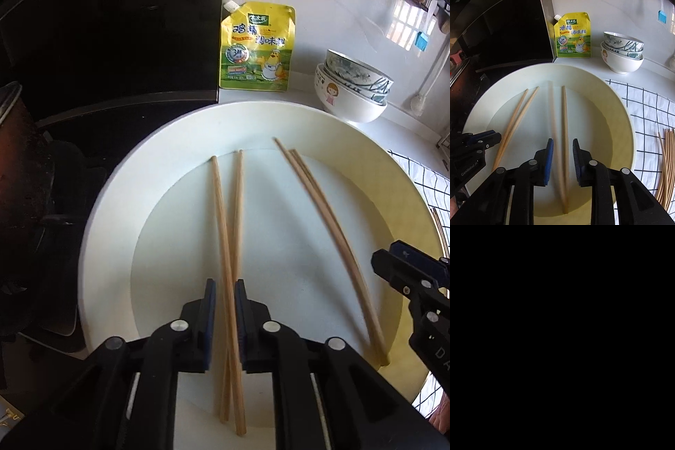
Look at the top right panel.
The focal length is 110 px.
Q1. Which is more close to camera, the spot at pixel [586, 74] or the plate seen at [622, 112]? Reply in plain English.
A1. The spot at pixel [586, 74] and the plate seen at [622, 112] differ in depth, and the closer of them is the plate seen at [622, 112].

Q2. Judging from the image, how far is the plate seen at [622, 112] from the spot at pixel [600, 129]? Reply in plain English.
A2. The plate seen at [622, 112] and the spot at pixel [600, 129] are 55mm apart.

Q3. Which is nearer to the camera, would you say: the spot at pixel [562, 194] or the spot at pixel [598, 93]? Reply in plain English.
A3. Looking at the spot at pixel [562, 194] and the spot at pixel [598, 93], the camera sits closer to the spot at pixel [562, 194].

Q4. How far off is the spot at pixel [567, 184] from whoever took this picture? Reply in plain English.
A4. The camera is separated from the spot at pixel [567, 184] by 130mm.

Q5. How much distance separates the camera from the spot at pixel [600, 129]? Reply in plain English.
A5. In this image, the depth of the spot at pixel [600, 129] is roughly 172mm.

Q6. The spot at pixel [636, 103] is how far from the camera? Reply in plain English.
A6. As far as I can tell, the spot at pixel [636, 103] is 210mm from the camera.

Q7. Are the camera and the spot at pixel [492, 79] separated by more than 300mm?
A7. Yep

